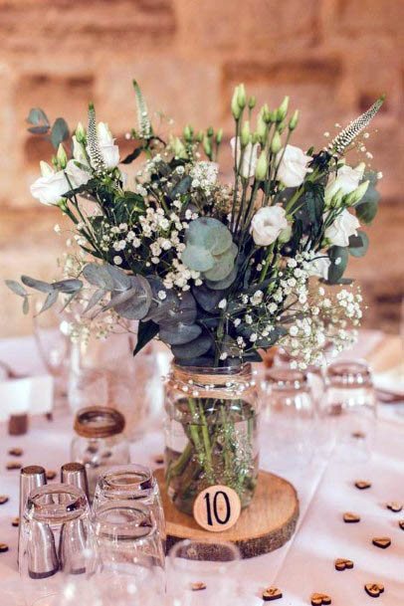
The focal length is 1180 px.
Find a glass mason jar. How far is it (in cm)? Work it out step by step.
Position in the image: (211, 432)
Opposite edges: (191, 513), (213, 368)
Size in pixels = √((213 − 191)² + (513 − 368)²) = 147 px
Real size ≈ 16.5 cm
Depth = focal length × real size ÷ size in pixels = 1180 × 16.5 ÷ 147 = 132.4 cm
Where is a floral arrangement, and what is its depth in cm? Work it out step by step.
Position in the image: (210, 234)
Opposite edges: (34, 195), (365, 246)
Size in pixels = √((365 − 34)² + (246 − 195)²) = 335 px
Real size ≈ 36.1 cm
Depth = focal length × real size ÷ size in pixels = 1180 × 36.1 ÷ 335 = 127.2 cm
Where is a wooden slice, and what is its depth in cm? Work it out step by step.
Position in the image: (250, 523)
Opposite edges: (166, 526), (298, 513)
Size in pixels = √((298 − 166)² + (526 − 513)²) = 133 px
Real size ≈ 14.8 cm
Depth = focal length × real size ÷ size in pixels = 1180 × 14.8 ÷ 133 = 131.3 cm
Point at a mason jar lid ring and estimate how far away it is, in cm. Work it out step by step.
Position in the image: (99, 422)
Opposite edges: (75, 422), (124, 421)
Size in pixels = √((124 − 75)² + (422 − 421)²) = 49 px
Real size ≈ 5.8 cm
Depth = focal length × real size ÷ size in pixels = 1180 × 5.8 ÷ 49 = 139.7 cm
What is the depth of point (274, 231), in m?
1.220
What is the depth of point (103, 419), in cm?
139.1
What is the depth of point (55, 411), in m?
1.719
